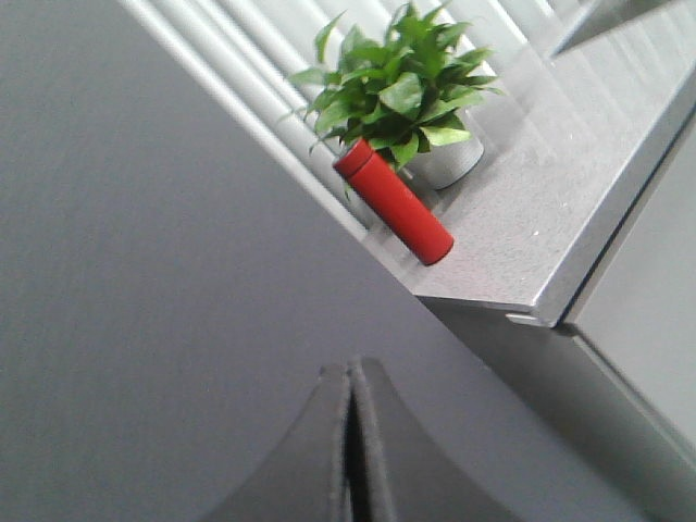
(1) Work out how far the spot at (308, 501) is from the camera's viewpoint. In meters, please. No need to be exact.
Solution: That's 0.07 meters.
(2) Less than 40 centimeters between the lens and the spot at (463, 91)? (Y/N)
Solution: N
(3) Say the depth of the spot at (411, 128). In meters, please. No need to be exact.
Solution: Roughly 1.01 meters.
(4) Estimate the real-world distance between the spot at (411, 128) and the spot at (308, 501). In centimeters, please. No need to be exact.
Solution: Best guess: 98 centimeters.
